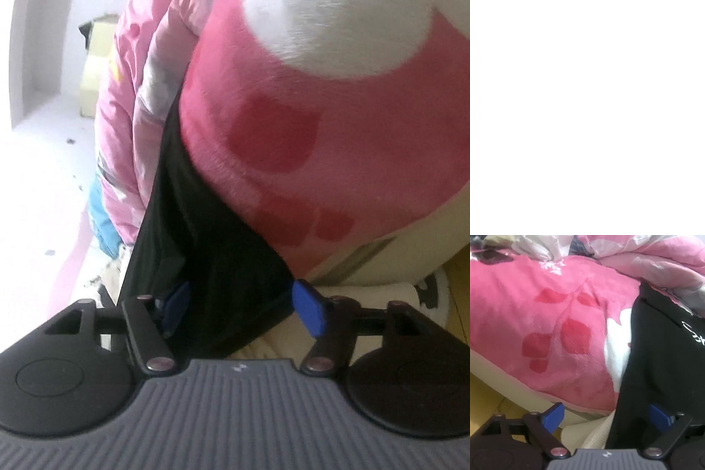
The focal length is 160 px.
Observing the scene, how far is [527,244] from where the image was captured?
0.341m

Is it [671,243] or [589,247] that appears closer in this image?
[671,243]

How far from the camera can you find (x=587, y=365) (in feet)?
0.734

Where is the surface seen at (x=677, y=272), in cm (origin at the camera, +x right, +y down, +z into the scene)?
(31.7, -30.4, 47.5)

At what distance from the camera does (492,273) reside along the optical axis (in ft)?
0.813

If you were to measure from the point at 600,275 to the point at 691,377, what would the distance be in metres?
0.336

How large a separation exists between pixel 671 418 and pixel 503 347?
262 mm

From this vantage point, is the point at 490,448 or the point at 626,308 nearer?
the point at 490,448

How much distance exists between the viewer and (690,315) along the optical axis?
0.476m

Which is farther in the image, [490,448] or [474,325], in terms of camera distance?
[474,325]

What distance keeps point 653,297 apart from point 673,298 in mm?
240

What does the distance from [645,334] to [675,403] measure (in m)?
0.120

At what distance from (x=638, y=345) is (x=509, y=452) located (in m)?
0.207

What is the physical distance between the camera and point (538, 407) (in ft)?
1.378

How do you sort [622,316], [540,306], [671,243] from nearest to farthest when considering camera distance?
[540,306] < [622,316] < [671,243]

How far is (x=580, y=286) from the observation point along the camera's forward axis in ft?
0.962

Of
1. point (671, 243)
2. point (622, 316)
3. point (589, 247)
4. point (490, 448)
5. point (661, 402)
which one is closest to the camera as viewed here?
point (490, 448)

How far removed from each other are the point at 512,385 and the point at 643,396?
13.73 inches

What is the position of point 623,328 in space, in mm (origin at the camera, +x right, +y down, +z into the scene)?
(55, -37, 245)

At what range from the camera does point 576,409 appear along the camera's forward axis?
0.314 metres

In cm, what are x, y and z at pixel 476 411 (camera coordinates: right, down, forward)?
(-44.3, 21.2, 48.8)

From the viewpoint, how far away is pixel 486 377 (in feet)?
1.420

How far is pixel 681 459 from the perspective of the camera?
44 mm
